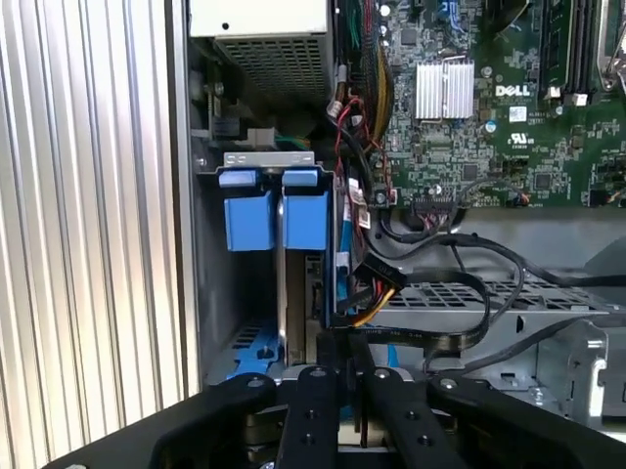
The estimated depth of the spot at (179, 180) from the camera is 7.1 inches.
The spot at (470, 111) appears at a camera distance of 11.8 inches.
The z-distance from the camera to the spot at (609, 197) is 11.9 inches.
